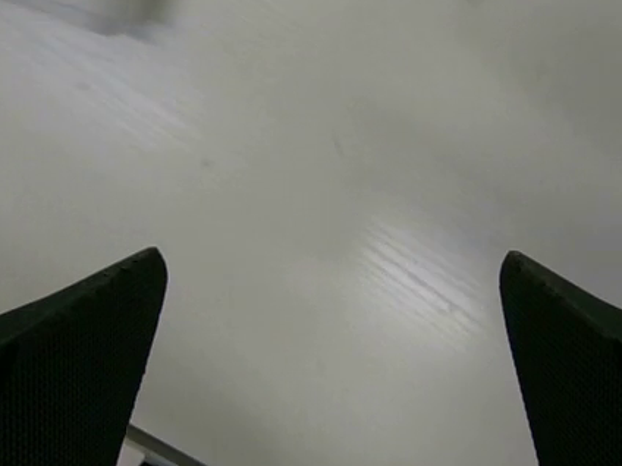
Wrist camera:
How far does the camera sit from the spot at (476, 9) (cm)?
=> Depth: 25.9 centimeters.
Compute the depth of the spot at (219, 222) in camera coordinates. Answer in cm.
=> Estimated at 33.0 centimeters.
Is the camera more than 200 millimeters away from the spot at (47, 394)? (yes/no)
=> No
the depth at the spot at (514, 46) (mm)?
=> 264 millimeters, roughly.
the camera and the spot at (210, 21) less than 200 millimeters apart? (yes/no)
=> No
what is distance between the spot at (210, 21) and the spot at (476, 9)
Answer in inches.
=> Best guess: 5.1 inches.
